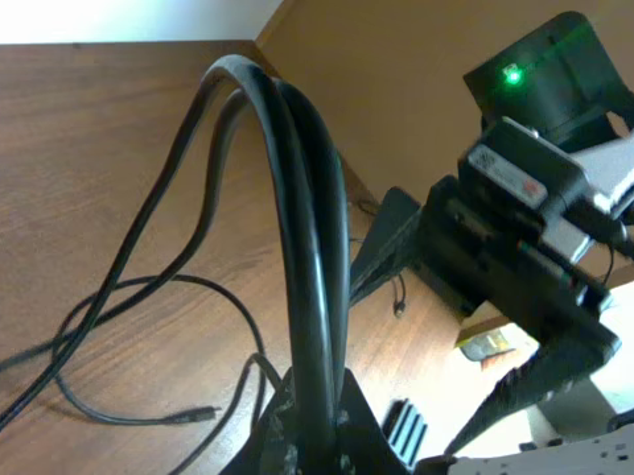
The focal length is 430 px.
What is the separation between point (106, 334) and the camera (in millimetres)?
463

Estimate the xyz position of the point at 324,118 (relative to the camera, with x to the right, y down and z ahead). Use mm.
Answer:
(17, -272, 977)

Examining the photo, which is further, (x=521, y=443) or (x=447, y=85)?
(x=521, y=443)

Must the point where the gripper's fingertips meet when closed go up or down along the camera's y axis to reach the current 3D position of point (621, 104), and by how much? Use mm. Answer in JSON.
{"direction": "up", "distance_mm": 104}

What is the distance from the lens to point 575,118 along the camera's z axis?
23.0cm

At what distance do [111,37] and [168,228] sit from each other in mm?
341

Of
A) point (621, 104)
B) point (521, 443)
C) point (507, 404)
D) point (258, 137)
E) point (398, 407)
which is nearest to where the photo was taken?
point (507, 404)

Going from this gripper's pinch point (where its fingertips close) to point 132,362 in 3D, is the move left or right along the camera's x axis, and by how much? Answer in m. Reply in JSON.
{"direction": "left", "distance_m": 0.201}

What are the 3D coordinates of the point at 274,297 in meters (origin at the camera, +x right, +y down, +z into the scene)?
(-0.064, 0.089, 0.641)

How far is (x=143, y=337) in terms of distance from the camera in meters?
0.488

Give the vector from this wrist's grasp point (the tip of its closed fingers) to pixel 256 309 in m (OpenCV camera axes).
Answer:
(-0.086, 0.068, 0.515)

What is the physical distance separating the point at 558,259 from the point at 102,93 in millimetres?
640

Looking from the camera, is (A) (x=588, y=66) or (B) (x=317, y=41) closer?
(A) (x=588, y=66)

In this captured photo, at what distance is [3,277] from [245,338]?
0.276 metres

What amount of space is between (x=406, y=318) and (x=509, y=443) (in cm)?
199.2

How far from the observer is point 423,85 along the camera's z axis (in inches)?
33.37

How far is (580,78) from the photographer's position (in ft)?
0.735

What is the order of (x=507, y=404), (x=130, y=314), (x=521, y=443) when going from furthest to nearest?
(x=521, y=443) > (x=130, y=314) > (x=507, y=404)

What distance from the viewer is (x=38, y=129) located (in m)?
0.531

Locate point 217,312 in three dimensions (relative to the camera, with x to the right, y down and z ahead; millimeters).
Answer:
(-131, 98, 566)

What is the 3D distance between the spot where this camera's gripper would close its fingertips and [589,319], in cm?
14.9

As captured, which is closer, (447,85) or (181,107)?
(181,107)

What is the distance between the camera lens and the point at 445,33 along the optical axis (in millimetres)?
797

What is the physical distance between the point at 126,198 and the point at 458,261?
46.6 cm

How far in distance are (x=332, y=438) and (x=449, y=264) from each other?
0.193 meters

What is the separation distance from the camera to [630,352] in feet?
7.562

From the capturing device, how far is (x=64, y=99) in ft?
1.893
